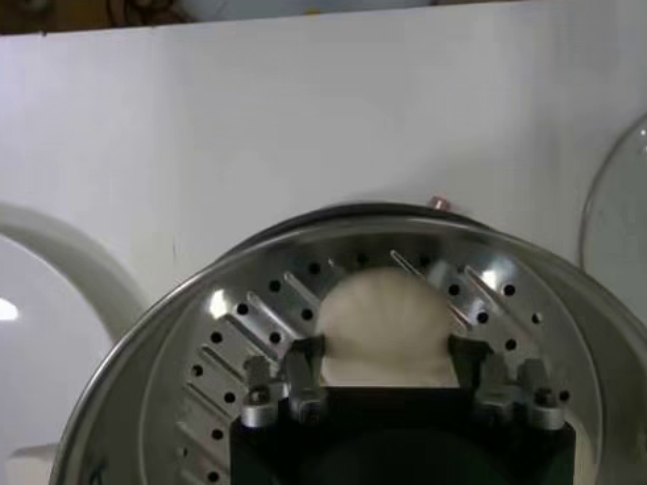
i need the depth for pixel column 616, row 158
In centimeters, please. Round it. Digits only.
37
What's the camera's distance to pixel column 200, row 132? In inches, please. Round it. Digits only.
15
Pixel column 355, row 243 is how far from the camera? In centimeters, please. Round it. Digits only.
24
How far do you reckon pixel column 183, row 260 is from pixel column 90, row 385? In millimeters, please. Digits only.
218
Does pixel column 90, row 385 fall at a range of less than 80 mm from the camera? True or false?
false
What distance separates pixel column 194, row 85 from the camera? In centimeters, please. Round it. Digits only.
38
